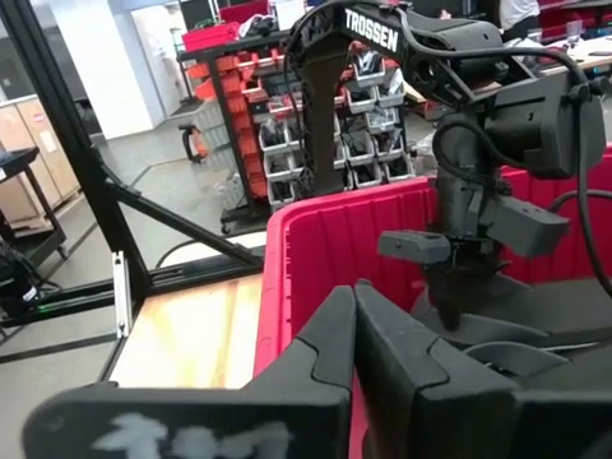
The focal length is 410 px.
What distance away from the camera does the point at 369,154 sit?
2.450 metres

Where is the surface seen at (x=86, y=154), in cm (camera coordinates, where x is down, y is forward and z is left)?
(-12.2, 67.7, 35.9)

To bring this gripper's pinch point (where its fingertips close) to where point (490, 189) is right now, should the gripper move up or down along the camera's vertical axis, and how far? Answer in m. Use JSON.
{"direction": "up", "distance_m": 0.054}

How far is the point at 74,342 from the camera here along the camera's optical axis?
2.352m

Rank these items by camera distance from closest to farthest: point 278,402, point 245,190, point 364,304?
1. point 278,402
2. point 364,304
3. point 245,190

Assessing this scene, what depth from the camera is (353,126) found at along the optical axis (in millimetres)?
2411

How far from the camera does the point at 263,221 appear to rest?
9.681 feet

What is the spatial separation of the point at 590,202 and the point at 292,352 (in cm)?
54.6

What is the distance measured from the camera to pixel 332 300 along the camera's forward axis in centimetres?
9.2

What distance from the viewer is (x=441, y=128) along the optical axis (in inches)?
14.03

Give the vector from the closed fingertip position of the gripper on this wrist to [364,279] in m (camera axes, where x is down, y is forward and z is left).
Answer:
(0.047, 0.434, -0.065)

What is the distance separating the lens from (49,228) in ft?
11.187

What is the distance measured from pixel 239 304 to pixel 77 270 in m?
2.790

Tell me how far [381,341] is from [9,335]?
3177 millimetres

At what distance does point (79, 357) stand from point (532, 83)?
8.154ft

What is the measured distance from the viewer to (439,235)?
0.337 m

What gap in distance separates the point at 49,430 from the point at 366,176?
255.9 cm

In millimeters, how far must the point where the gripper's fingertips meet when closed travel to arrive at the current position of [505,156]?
269

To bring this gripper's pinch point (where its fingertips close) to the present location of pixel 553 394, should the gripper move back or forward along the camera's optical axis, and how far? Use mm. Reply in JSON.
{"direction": "back", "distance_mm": 75}

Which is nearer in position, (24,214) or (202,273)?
(202,273)

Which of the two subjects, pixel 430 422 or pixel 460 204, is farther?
pixel 460 204

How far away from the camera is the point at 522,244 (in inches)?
12.65

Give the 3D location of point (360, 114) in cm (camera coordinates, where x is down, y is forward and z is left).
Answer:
(-65.4, 234.9, -30.8)

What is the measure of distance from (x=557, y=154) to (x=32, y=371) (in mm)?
2640

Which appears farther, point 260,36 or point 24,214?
point 24,214

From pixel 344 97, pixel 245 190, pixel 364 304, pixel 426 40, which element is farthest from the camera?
pixel 245 190

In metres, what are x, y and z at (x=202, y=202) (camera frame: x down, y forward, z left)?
(-0.235, 3.568, 0.891)
